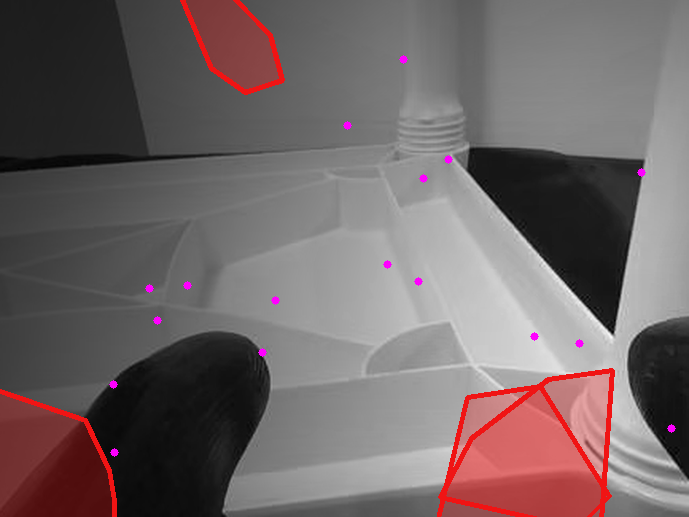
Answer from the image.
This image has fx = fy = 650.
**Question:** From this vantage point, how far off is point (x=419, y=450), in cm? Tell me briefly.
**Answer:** Somewhere near 20.5 centimetres.

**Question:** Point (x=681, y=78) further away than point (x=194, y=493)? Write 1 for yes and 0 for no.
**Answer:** 1

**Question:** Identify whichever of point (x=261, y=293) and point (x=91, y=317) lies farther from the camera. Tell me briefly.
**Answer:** Point (x=261, y=293), I'd say.

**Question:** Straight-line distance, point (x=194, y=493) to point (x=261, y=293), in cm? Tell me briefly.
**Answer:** Roughly 26.8 centimetres.

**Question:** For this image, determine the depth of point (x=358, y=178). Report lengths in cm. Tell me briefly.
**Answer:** 40.2 centimetres from the camera.

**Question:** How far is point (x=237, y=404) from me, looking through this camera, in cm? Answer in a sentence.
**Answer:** The camera is 8.9 centimetres from point (x=237, y=404).

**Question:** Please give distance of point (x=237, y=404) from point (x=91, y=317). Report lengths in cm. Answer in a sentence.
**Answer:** I'd say 18.1 centimetres.

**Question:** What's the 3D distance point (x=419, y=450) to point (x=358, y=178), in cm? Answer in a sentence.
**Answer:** My estimate is 22.7 centimetres.

